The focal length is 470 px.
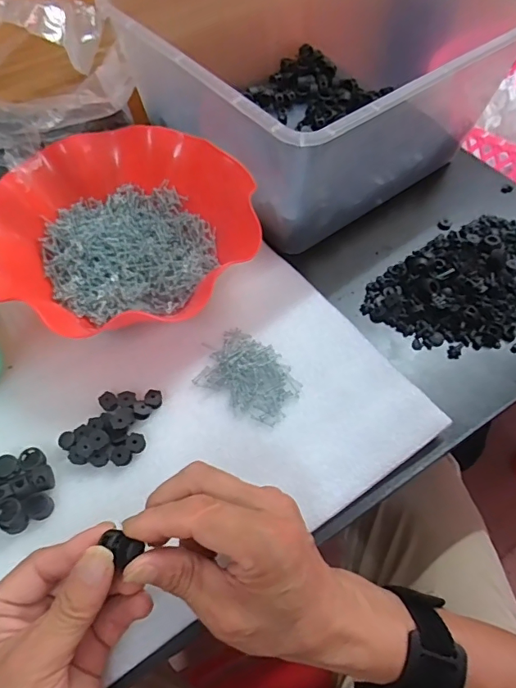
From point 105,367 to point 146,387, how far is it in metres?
0.04

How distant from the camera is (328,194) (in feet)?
1.36

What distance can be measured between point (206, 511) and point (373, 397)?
0.18 m

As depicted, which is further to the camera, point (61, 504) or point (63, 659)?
point (61, 504)

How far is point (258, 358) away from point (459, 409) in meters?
0.16

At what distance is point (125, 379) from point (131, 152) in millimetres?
224

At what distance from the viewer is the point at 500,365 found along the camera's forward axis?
391 mm

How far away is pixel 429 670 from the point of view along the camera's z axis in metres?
0.26

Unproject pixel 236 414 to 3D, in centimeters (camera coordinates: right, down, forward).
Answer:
(-1.7, 5.3, 35.4)

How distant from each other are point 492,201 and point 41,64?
0.47m

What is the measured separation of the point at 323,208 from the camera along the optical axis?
1.396 feet

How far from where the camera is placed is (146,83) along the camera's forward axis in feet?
1.58

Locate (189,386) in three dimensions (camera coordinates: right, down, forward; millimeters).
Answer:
(-54, 33, 369)

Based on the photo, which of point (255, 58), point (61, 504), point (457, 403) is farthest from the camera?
point (255, 58)

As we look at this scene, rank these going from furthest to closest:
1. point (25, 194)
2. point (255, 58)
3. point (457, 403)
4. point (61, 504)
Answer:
point (255, 58)
point (25, 194)
point (457, 403)
point (61, 504)

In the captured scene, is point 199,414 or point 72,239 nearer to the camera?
point 199,414

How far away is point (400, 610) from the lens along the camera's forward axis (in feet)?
0.91

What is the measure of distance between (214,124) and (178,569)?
14.26 inches

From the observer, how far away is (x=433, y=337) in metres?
0.40

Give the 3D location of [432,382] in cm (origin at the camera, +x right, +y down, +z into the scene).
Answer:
(13.9, 3.1, 38.2)

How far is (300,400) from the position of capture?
0.36 meters

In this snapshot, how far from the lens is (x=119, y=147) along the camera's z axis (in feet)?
1.47

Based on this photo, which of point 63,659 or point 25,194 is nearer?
point 63,659
